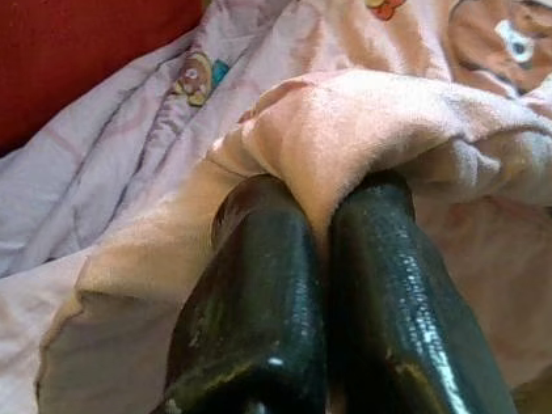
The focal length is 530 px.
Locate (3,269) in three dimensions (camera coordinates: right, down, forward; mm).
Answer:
(-211, 48, 412)

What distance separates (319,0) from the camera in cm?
67.3

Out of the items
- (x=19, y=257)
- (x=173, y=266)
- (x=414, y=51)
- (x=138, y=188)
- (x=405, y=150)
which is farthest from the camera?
(x=414, y=51)

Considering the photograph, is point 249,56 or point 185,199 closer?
point 185,199

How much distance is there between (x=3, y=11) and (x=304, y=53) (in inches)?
12.24

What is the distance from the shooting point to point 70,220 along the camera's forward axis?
44.4 cm

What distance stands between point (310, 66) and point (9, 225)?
343mm

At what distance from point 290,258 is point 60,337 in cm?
8.0

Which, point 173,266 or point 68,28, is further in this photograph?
point 68,28

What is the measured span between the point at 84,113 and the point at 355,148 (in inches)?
19.77

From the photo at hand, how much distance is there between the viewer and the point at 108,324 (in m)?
0.118

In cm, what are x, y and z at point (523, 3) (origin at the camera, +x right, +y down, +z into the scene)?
(29.6, -24.4, 60.3)

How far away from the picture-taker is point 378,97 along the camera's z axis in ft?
0.290

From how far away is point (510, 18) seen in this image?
58.2cm

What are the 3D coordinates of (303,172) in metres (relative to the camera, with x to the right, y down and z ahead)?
(0.004, -0.005, 0.077)

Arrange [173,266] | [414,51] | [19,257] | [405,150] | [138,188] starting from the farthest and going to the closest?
[414,51], [138,188], [19,257], [173,266], [405,150]

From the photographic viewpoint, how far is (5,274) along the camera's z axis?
408mm

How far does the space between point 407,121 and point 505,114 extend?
0.101 ft

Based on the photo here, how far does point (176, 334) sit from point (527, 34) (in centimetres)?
61.4

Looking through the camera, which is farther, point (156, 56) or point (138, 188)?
point (156, 56)

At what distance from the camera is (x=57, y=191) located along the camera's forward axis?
0.463m

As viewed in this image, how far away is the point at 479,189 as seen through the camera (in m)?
0.098

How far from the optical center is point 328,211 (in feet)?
0.237
